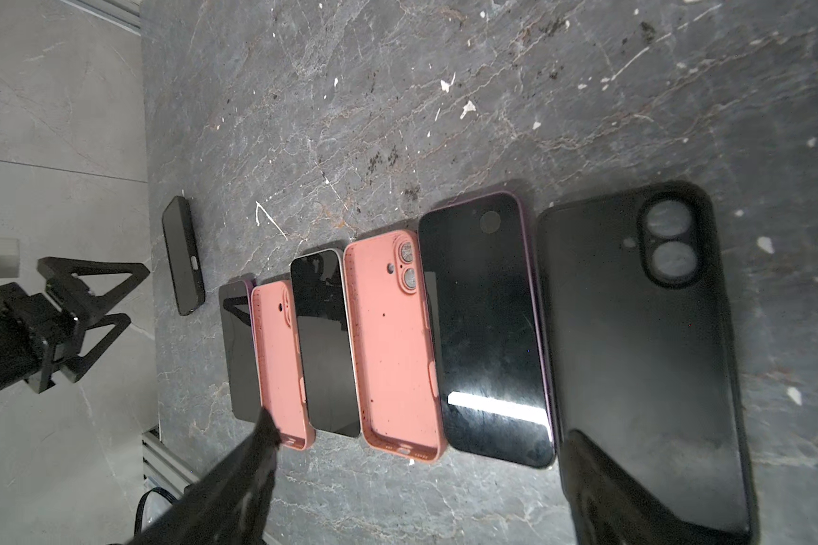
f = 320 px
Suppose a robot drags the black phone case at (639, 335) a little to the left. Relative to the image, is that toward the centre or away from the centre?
toward the centre

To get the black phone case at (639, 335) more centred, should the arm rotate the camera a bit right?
yes

